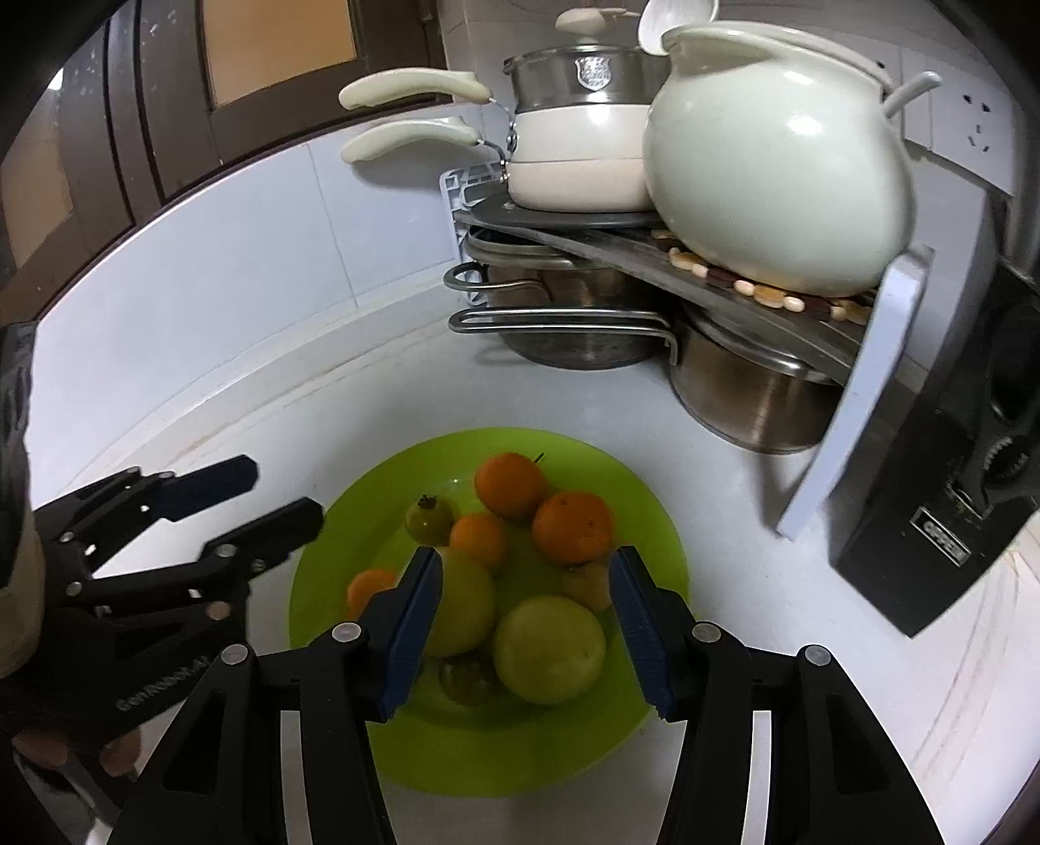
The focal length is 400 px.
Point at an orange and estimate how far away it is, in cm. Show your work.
Pixel: (572, 529)
Edges: (532, 528), (612, 528)
Size in pixels = 612 - 532 = 80 px
Actual size: about 4.0 cm
Distance = focal length * actual size / size in pixels = 400 * 4.0 / 80 = 20.0 cm
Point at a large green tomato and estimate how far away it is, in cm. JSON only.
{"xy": [550, 647], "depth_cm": 14.1}
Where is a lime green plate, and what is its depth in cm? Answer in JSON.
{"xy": [507, 746], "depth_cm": 13.8}
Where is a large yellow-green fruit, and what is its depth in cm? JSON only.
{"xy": [463, 620], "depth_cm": 15.3}
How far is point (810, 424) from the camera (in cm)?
22.4
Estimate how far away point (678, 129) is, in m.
0.13
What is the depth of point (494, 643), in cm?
15.5
